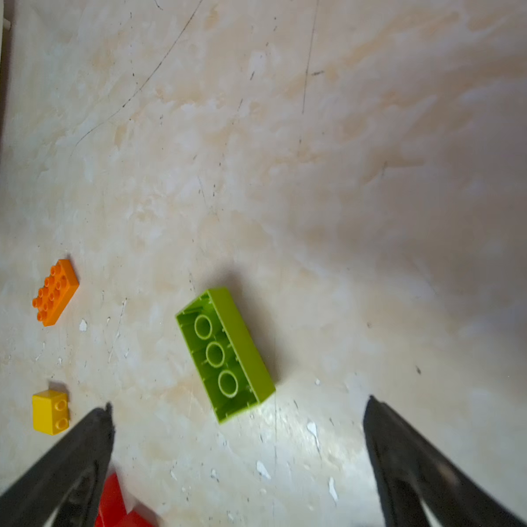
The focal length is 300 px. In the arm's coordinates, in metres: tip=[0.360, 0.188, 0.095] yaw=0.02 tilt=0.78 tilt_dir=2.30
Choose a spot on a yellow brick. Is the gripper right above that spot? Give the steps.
Yellow brick: at (50, 403)
Spot straight below the gripper: (316, 367)
Gap right in the picture: about -0.257 m
Gap up in the picture: about -0.065 m
Picture right, in the arm's axes = (cos(yaw), sin(yaw)) = (cos(0.02), sin(0.02)) = (1.000, 0.020)
Picture up, in the arm's axes = (-sin(yaw), cos(yaw)) = (-0.020, 1.000)
Move = gap right * picture right + gap up * picture up = -0.257 * (1.000, 0.020) + (-0.065) * (-0.020, 1.000) = (-0.256, -0.070) m
Target = tip + move = (0.360, 0.188) + (-0.256, -0.070) = (0.104, 0.118) m
Length of the move = sqrt((-0.256)^2 + (-0.070)^2) = 0.265 m
Lined up (within 0.02 m)? 0.265 >= 0.02, so no
